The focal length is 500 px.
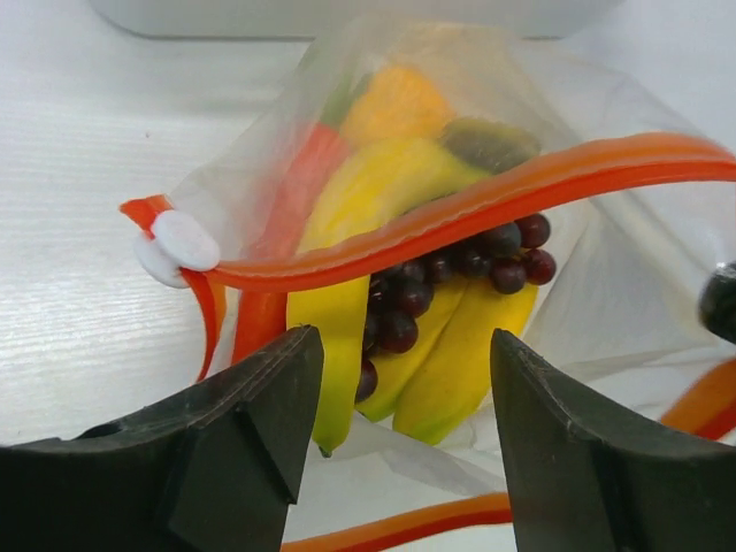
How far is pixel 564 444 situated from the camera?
0.07 meters

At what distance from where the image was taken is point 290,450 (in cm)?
12.5

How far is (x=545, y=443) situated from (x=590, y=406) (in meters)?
0.01

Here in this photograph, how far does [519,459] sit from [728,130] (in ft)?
1.87

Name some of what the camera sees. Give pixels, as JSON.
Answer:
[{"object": "white slider", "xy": [182, 242]}, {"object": "yellow bananas", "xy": [385, 196]}, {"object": "orange-red zipper", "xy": [524, 190]}, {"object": "clear zip-top bag", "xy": [605, 265]}, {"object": "orange-yellow pepper", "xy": [397, 104]}]

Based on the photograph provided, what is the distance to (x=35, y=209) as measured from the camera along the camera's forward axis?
261mm

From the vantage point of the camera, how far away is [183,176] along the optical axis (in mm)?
289

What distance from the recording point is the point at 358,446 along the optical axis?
0.945ft

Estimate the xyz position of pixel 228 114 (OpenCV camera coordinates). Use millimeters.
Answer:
(-82, -95, 305)

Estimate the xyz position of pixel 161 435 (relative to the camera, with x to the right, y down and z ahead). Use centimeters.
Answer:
(-2.9, 2.2, 7.2)

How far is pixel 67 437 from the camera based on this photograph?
24.7 centimetres

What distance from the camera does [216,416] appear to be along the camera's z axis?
8.4 centimetres

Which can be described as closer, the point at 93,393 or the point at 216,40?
the point at 93,393

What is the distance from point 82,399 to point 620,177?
257mm

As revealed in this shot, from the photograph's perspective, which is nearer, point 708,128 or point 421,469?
point 421,469

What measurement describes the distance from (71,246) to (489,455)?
10.39 inches

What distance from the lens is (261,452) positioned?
103 mm

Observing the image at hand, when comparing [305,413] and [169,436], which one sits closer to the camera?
[169,436]
